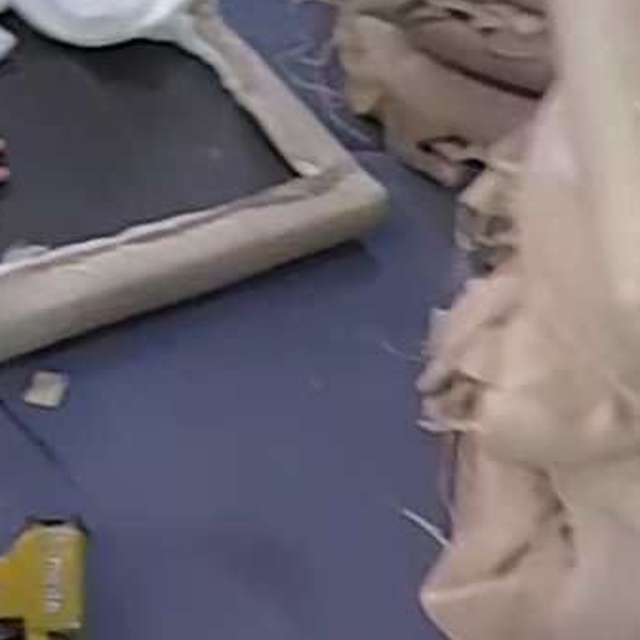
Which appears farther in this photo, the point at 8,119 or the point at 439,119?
the point at 439,119

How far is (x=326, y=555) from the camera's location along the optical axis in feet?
3.029

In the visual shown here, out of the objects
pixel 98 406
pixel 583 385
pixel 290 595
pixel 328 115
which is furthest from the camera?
pixel 328 115

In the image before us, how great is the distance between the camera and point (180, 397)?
103.3 cm

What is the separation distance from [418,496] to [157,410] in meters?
0.231

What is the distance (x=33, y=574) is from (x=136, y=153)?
0.472 metres

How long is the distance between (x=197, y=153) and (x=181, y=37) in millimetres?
163

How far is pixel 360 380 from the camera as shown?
3.482ft

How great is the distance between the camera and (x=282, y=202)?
1096 mm

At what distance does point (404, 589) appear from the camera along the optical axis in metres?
0.902

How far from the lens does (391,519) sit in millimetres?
956

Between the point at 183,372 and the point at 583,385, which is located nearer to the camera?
the point at 583,385

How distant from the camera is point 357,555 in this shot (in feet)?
3.037

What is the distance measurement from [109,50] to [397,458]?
53.0 centimetres

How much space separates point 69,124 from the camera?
1163mm

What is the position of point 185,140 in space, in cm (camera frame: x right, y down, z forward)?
(-12.8, -16.9, 116.4)

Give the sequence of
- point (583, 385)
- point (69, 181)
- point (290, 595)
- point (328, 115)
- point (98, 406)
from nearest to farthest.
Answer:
point (583, 385), point (290, 595), point (98, 406), point (69, 181), point (328, 115)

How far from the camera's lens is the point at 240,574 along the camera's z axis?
90.5 cm

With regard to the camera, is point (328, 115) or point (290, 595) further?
point (328, 115)

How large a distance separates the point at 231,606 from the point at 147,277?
12.06 inches

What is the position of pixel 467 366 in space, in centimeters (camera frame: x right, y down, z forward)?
(11.4, 3.7, 94.8)

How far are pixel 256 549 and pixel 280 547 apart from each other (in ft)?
0.064

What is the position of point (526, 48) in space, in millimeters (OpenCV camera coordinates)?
(196, -257, 1204)
